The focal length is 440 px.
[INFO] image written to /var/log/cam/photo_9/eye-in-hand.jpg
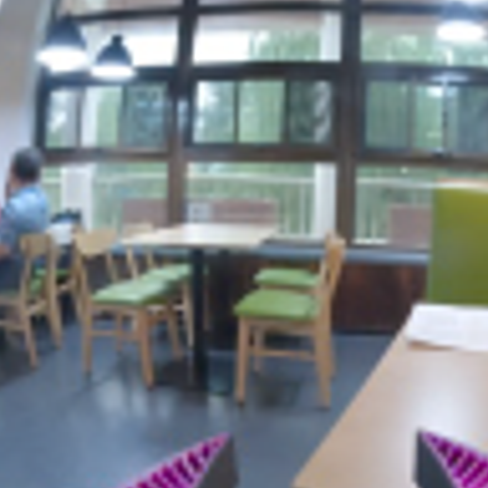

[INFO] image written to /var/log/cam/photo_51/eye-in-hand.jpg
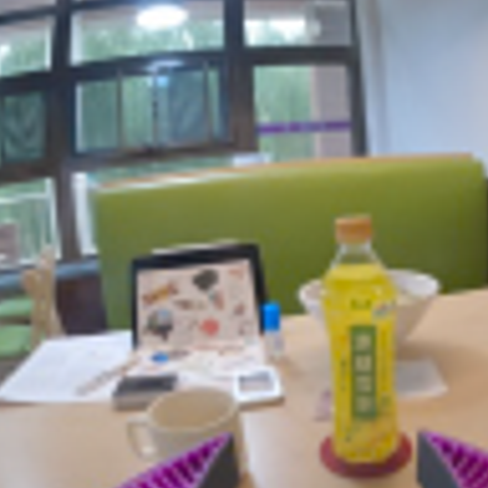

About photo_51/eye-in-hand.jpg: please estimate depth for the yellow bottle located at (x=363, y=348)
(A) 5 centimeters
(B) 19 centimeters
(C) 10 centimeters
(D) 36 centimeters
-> D
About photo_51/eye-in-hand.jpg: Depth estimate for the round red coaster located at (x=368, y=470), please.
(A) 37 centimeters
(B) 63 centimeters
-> A
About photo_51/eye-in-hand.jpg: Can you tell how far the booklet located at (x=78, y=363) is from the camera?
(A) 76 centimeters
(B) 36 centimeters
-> A
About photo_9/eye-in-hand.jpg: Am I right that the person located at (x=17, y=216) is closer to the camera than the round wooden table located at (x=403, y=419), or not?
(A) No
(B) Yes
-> A
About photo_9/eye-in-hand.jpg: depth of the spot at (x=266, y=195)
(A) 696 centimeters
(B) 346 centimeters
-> B
